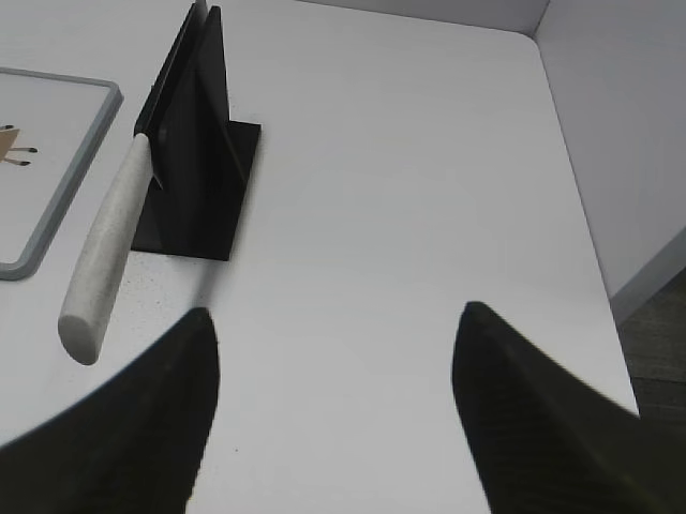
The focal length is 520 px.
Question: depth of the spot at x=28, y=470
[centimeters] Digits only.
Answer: 6.3

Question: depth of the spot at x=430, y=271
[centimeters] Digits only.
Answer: 42.7

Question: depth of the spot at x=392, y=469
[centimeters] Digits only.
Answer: 33.2

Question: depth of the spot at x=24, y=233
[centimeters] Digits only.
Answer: 39.8

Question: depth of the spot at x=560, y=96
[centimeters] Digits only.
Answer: 57.1

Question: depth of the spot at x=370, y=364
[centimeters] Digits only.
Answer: 37.2

